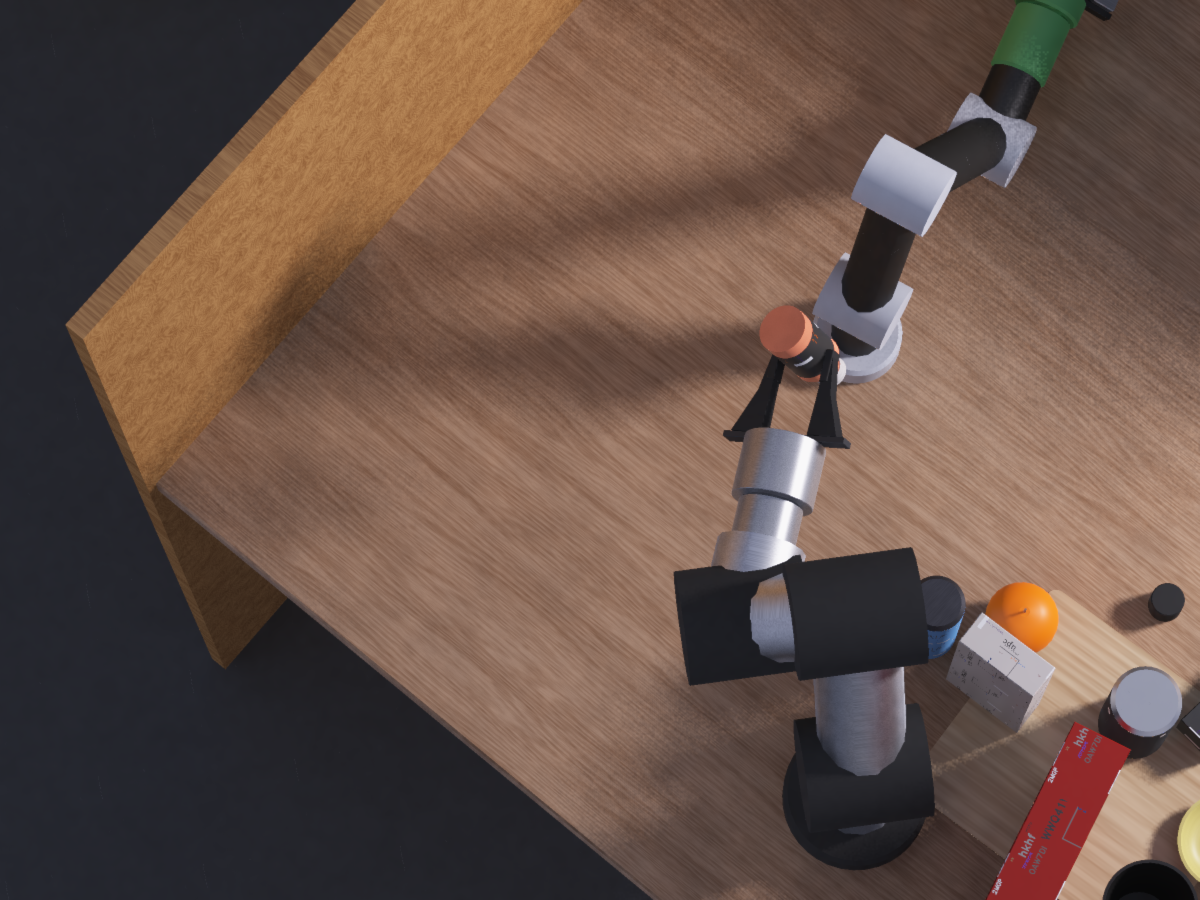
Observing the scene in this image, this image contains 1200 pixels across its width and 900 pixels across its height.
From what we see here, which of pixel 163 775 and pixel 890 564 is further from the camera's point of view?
pixel 163 775

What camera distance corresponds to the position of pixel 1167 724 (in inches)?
163.13

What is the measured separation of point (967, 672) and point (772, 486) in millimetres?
310

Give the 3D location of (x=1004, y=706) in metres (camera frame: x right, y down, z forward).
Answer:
(0.377, 0.239, 4.206)

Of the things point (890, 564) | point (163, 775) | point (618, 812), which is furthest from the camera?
point (163, 775)

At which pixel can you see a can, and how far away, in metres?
(1141, 710), 4.147 metres

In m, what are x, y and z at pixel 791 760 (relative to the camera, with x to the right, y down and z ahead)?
(0.179, 0.291, 4.229)

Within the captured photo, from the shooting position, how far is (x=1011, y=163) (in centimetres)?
430.4

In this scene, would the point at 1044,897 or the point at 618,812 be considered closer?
the point at 1044,897

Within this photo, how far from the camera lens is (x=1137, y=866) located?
414.6 cm

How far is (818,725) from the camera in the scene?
404.0cm

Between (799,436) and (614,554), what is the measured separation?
34.3 cm

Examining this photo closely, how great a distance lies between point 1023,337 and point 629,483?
1.338 feet

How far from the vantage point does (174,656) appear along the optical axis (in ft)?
16.929

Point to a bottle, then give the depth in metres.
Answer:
(798, 343), 4.040 metres

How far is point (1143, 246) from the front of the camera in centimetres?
438.6

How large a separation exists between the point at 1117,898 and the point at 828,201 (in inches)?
28.92

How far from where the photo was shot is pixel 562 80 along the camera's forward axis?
4432mm

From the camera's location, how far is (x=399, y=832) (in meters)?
5.108
